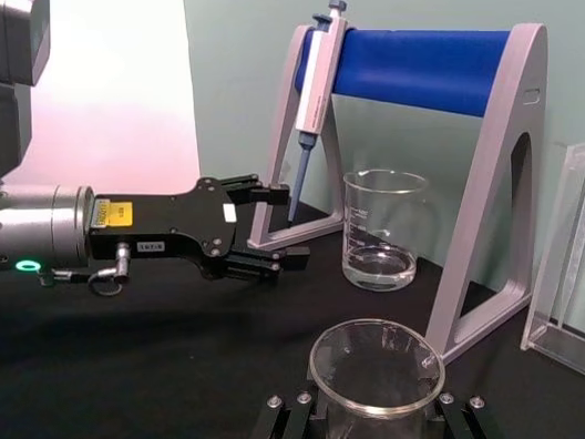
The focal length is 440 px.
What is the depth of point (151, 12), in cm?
89.1
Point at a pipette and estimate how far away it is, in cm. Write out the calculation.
Pixel: (330, 27)
Endpoints: (298, 110), (325, 115)
Span in the image = √((325 - 298)² + (115 - 110)²) = 27 px
Actual span ≈ 2.9 cm
Distance from the camera = focal length · actual span / span in the image = 440 · 2.9 / 27 = 47.3 cm
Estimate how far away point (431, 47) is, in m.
0.380
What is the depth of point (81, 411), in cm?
30.7
